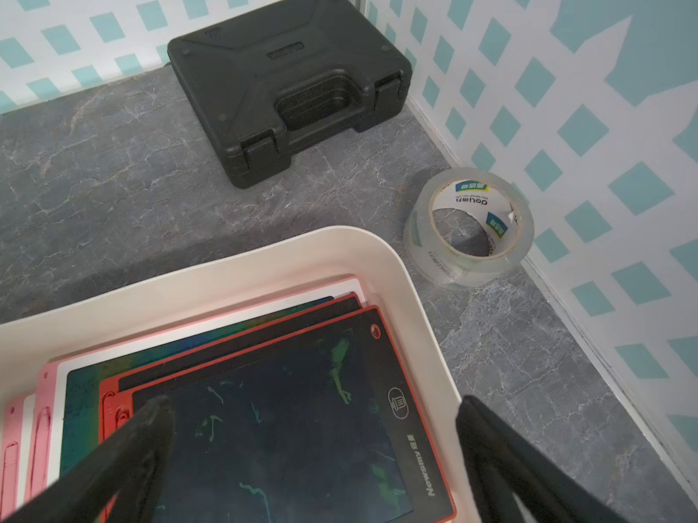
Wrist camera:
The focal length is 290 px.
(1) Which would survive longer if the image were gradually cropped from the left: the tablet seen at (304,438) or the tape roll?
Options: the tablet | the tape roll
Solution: the tape roll
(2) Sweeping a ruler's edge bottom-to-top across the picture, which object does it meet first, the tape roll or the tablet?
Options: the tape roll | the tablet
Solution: the tablet
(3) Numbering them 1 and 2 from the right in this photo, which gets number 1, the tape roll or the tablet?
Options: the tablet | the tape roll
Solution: the tape roll
